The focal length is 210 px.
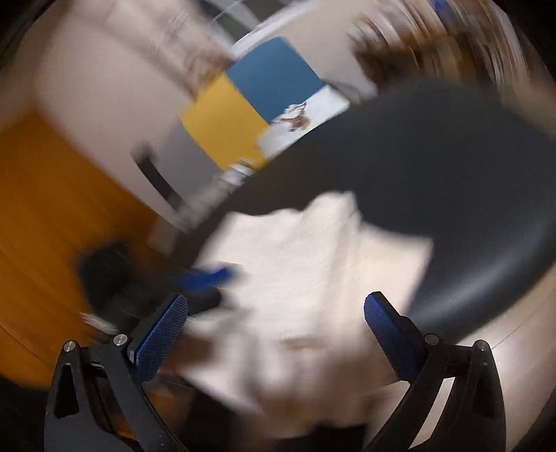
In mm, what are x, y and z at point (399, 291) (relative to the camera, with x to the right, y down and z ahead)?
(120, 58, 174)

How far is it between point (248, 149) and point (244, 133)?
97 millimetres

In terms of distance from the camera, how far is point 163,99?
1132 millimetres

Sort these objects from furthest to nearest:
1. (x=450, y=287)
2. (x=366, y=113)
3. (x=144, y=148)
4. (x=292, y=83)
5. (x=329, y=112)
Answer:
(x=144, y=148)
(x=292, y=83)
(x=329, y=112)
(x=366, y=113)
(x=450, y=287)

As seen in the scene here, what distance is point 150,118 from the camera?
3.965 feet

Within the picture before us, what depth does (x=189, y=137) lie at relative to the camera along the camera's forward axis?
1.135 metres

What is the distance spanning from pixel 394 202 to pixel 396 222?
0.104 ft

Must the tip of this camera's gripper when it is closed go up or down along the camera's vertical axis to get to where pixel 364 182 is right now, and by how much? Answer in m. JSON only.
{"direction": "up", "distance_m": 0.109}

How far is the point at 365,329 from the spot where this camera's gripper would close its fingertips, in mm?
112

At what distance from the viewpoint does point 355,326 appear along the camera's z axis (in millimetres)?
183

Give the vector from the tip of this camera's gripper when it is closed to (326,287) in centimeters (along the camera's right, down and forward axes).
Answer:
(5.9, 2.8, 10.5)

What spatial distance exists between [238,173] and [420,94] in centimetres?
90.7

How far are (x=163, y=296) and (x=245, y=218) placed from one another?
309mm

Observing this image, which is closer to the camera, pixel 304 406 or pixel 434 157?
pixel 304 406

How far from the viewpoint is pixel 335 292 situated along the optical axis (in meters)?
0.223

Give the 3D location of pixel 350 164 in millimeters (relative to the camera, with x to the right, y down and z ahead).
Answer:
(130, -114, 337)

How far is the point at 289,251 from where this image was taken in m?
0.312

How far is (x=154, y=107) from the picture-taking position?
116.2 cm

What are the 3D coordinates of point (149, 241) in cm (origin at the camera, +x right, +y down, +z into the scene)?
(-104.0, 8.1, 155.4)

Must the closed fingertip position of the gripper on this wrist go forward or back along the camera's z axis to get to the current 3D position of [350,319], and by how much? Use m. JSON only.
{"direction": "forward", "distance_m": 0.062}

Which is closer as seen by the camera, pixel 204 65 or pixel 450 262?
pixel 450 262

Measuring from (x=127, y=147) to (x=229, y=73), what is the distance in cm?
104.2

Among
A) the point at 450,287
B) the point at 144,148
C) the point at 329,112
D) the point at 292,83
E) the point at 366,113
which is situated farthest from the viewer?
the point at 144,148

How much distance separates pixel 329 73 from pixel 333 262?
1396 mm

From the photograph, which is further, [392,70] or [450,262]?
[392,70]

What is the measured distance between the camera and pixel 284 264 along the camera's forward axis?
301 millimetres

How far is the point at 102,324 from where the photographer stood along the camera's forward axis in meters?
0.141
